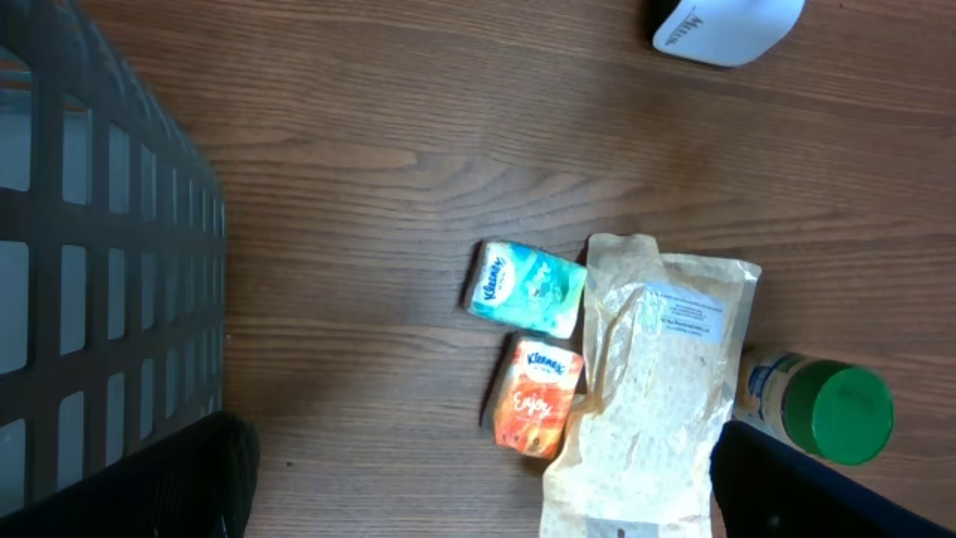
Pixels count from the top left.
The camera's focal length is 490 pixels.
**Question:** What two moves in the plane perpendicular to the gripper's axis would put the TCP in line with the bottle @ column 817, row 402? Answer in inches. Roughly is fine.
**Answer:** right: 9, down: 6

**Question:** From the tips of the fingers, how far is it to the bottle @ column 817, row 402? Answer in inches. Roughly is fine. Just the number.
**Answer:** 12

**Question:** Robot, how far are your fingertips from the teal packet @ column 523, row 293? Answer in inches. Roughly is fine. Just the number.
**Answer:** 9

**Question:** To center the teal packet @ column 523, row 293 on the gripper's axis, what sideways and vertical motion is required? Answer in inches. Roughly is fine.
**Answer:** right: 1, down: 3

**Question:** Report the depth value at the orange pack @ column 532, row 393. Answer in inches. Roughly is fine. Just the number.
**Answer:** 13

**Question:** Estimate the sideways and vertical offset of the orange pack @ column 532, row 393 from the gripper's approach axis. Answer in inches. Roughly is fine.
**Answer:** right: 1, down: 6

